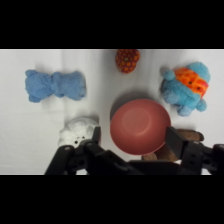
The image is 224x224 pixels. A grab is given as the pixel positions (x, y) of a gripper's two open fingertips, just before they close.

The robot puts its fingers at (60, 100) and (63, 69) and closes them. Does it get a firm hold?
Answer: Yes

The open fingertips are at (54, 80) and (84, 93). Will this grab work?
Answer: No

